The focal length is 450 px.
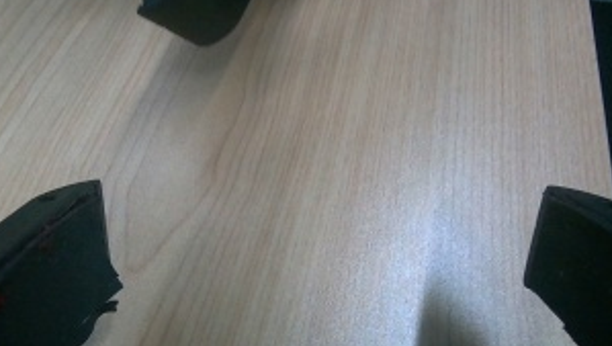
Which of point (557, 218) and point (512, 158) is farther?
point (512, 158)

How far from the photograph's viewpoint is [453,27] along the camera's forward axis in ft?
0.549

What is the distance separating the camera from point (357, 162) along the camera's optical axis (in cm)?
13.4

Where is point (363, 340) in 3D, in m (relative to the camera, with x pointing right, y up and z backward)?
(0.014, -0.041, -0.108)

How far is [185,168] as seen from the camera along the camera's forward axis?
128mm

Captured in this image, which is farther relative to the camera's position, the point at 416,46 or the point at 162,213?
the point at 416,46

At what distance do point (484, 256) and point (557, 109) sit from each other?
0.063 m

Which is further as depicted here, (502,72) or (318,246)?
(502,72)

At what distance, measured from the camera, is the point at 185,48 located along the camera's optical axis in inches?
6.01

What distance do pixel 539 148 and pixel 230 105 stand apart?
97mm

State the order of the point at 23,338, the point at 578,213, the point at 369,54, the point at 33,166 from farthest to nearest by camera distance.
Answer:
the point at 369,54 > the point at 33,166 > the point at 578,213 > the point at 23,338

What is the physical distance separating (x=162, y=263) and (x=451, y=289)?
75mm

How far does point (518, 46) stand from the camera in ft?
0.543

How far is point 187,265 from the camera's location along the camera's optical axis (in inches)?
4.47

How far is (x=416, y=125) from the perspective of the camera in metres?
0.143

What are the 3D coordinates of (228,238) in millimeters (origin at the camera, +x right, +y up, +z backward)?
(-21, -18, -118)

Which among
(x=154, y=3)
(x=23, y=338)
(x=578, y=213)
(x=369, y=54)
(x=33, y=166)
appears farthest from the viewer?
(x=369, y=54)

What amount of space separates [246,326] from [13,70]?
0.377ft

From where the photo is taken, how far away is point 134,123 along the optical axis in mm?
135

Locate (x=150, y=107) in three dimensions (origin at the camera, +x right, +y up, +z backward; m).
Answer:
(-0.049, 0.021, -0.138)

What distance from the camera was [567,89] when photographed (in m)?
0.156

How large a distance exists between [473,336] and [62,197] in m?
0.098
